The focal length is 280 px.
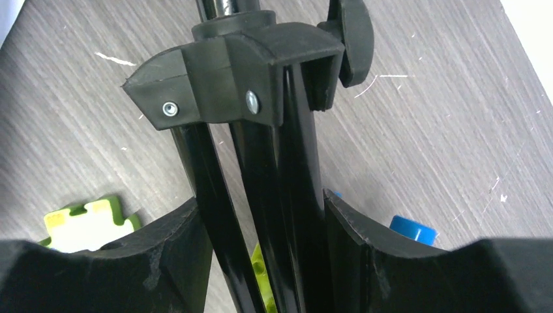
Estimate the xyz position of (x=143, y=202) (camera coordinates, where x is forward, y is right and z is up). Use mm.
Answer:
(194, -90, -29)

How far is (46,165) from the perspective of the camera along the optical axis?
0.591ft

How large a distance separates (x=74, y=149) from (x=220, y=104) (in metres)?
0.15

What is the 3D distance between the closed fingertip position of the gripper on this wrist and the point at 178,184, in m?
0.08

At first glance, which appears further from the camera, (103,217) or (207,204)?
(103,217)

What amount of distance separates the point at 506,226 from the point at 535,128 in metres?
0.10

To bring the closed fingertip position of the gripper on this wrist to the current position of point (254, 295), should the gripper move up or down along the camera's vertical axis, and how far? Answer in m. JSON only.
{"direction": "down", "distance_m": 0.038}

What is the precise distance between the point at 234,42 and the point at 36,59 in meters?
0.18

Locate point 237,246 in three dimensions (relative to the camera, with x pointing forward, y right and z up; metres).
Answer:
(0.110, -0.014, -0.034)

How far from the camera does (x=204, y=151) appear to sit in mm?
98

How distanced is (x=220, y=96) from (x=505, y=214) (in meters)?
0.31

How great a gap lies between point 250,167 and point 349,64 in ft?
0.15

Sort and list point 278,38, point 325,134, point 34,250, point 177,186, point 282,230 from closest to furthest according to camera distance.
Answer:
1. point 34,250
2. point 278,38
3. point 282,230
4. point 177,186
5. point 325,134

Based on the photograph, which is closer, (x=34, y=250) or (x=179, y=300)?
(x=34, y=250)

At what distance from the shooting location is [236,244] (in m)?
0.11

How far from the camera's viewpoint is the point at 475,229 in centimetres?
26.3

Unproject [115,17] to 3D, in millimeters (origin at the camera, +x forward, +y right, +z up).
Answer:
(190, -107, 97)

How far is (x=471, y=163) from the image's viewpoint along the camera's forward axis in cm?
26.1

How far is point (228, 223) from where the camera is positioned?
4.24 inches

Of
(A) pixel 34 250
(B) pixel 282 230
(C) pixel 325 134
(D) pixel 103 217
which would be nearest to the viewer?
(A) pixel 34 250

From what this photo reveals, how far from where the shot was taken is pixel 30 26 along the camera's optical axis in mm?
178

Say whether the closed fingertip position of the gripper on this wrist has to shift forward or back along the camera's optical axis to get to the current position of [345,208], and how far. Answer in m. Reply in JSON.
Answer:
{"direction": "back", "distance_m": 0.040}

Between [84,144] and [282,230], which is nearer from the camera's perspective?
[282,230]

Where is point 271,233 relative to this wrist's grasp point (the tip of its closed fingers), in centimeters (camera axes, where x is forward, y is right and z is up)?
(-4.6, 0.2, -0.9)

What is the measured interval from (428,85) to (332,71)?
21.0 centimetres

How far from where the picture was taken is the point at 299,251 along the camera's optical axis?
10.5 centimetres

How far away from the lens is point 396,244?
0.07 metres
